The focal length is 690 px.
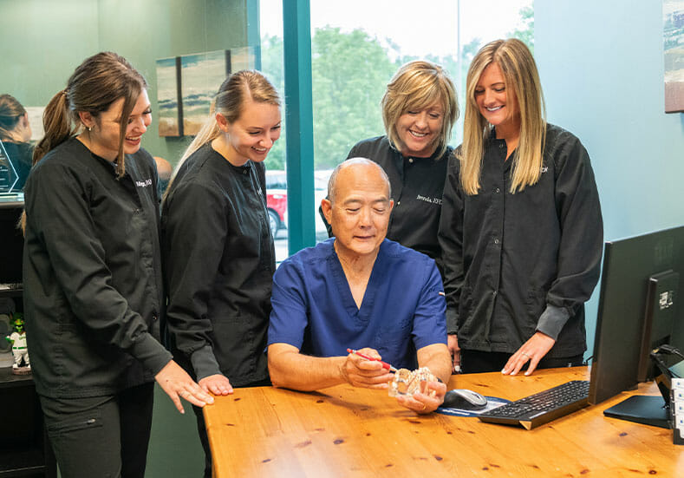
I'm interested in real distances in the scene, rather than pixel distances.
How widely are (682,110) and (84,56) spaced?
2.57 metres

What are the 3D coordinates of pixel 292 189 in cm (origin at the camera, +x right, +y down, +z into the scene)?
(-25, -25, 356)

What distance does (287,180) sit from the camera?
357 centimetres

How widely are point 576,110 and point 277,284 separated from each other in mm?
1683

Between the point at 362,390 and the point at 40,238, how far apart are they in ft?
3.36

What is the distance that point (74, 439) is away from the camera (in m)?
2.02

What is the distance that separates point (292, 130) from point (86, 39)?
1056 millimetres

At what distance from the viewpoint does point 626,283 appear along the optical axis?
5.09ft

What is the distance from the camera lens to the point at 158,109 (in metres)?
3.39

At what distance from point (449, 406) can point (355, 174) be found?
740 mm

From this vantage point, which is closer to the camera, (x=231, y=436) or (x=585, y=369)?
(x=231, y=436)

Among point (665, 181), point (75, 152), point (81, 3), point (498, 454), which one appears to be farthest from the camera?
point (81, 3)

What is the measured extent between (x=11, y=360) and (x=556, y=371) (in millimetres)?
2275

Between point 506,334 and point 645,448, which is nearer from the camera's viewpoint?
point 645,448

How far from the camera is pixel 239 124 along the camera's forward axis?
220 cm

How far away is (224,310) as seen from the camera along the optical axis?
221 cm

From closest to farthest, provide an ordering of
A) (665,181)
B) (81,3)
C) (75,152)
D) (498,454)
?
(498,454)
(75,152)
(665,181)
(81,3)

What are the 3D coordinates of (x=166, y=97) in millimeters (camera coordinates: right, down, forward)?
(-857, -691, 3395)

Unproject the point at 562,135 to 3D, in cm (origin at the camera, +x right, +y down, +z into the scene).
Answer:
(73, -34, 230)

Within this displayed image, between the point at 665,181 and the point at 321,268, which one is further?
the point at 665,181

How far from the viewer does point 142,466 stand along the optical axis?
2344mm

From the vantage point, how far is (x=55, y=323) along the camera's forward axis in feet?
6.59

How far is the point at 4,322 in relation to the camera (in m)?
3.02
